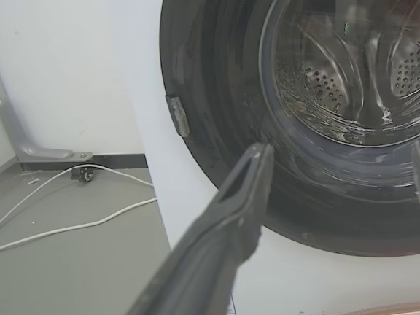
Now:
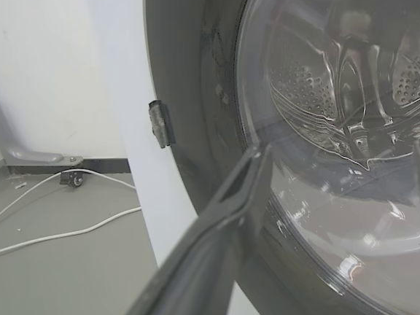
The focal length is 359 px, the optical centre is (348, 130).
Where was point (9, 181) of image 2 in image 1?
[22, 178]
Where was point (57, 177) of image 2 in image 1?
[69, 172]
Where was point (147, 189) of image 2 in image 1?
[161, 179]
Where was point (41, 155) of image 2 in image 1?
[53, 152]
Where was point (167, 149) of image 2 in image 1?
[182, 139]
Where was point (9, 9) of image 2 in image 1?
[20, 11]
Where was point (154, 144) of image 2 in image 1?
[173, 133]
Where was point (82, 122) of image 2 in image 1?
[91, 119]
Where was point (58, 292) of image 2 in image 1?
[74, 281]
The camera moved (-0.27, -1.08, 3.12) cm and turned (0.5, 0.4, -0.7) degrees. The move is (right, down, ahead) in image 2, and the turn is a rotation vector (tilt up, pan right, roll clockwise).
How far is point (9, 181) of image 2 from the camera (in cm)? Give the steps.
In image 1: (22, 178)
Lens distortion: too large to triangulate
Depth ≈ 104.0 cm
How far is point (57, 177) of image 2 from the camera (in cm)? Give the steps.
In image 1: (69, 172)
Lens distortion: too large to triangulate
Depth ≈ 105.8 cm
